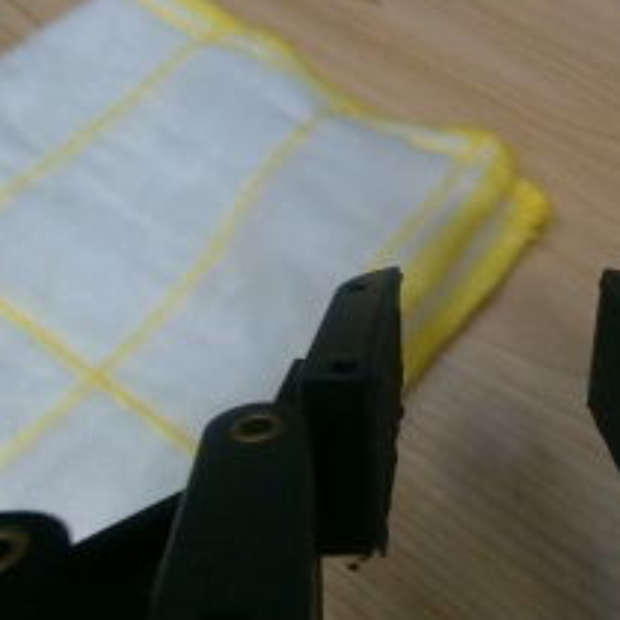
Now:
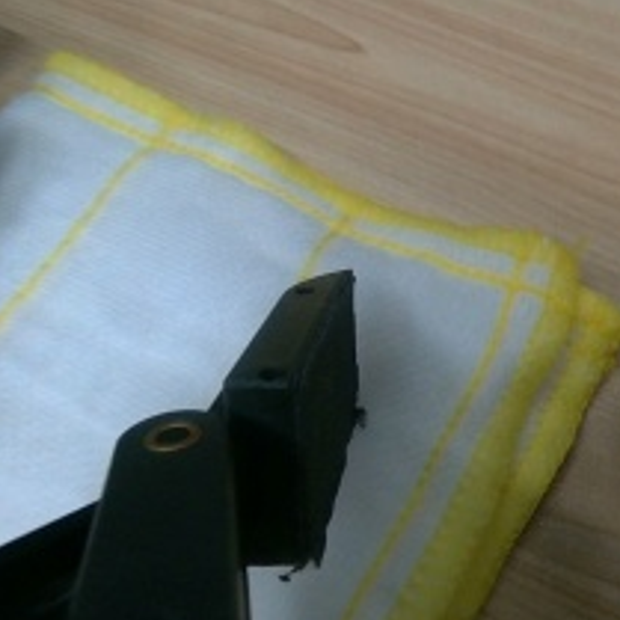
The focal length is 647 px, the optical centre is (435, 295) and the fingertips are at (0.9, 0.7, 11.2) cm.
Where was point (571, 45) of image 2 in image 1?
[542, 22]
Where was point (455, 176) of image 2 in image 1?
[437, 100]
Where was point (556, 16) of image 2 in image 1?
out of view
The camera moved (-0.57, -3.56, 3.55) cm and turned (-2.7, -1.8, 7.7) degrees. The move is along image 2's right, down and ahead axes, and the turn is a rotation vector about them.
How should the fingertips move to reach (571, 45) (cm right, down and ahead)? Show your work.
Same point in image 1: (542, 22)
Lens distortion: small
Without the rotation = (542, 22) rotated by (2.7, 1.8, -7.7) degrees = (525, -30)
Disparity in y = -30 - 45 = -75 px
Pixels from centre = -30 - 295 = -325 px
Depth = (focal length × move down - pixels from centre × move ahead) / disparity = (647 × (-3.56) - (-325) × 3.55) / (-75) = (-2303.32 - (-1153.75)) / (-75) = -1149.57 / (-75) = 15.3 cm
Right of the camera = (x - centre x) × depth / focal length = (571 - 435) × 15.3 / 647 = 3.2 cm
Down from the camera = (y - centre y) × depth / focal length = (45 - 295) × 15.3 / 647 = -5.9 cm
From the fingertips = (right, down, depth) - fingertips = (3.2, -5.9, 15.3) - (0.9, 0.7, 11.2) = (2.3, -6.6, 4.1) cm
Would the fingertips close on that exact spot? no
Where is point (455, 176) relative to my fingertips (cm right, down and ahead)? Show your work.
Same point in image 1: (437, 100)
Lens distortion: small
Without the rotation = (437, 100) rotated by (2.7, 1.8, -7.7) degrees = (429, 66)
Disparity in y = 66 - 176 = -110 px
Pixels from centre = 66 - 295 = -229 px
Depth = (focal length × move down - pixels from centre × move ahead) / disparity = (647 × (-3.56) - (-229) × 3.55) / (-110) = (-2303.32 - (-812.95)) / (-110) = -1490.37 / (-110) = 13.5 cm
Right of the camera = (x - centre x) × depth / focal length = (455 - 435) × 13.5 / 647 = 0.4 cm
Down from the camera = (y - centre y) × depth / focal length = (176 - 295) × 13.5 / 647 = -2.5 cm
From the fingertips = (right, down, depth) - fingertips = (0.4, -2.5, 13.5) - (0.9, 0.7, 11.2) = (-0.5, -3.2, 2.3) cm
Would the fingertips close on that exact spot? no
